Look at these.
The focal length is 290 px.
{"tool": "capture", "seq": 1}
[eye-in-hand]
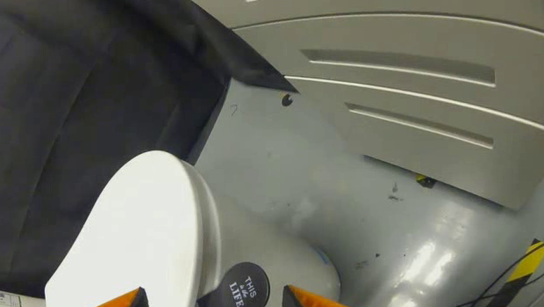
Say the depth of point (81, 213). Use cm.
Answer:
84.7
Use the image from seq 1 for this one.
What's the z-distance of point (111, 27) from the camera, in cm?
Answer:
85.9
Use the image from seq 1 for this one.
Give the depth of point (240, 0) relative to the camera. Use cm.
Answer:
25.4
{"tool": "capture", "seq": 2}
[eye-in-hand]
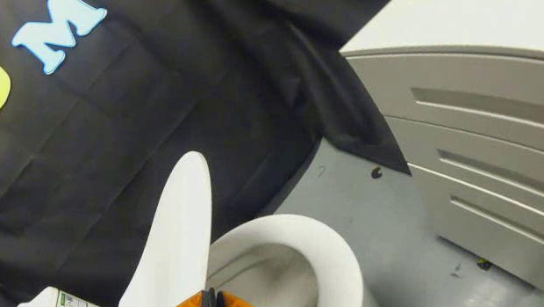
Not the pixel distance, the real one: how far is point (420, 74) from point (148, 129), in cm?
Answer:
92.0
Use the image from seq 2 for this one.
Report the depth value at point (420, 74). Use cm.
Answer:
27.7
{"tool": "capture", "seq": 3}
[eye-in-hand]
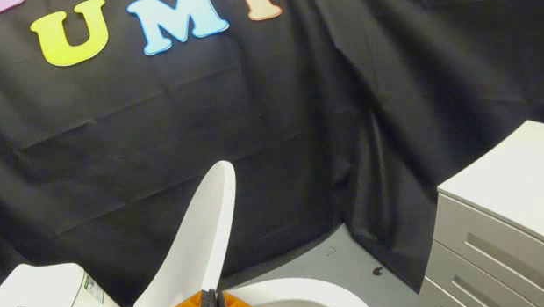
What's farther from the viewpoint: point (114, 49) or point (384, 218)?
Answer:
point (384, 218)
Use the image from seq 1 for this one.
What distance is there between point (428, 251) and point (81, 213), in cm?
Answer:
105.9
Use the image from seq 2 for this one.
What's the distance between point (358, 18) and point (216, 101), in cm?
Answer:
62.8
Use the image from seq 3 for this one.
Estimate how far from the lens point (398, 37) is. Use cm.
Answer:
92.3
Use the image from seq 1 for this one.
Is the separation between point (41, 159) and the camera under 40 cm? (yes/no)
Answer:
no
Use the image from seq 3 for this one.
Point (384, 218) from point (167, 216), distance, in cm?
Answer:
86.6
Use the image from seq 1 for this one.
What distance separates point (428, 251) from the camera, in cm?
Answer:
46.2
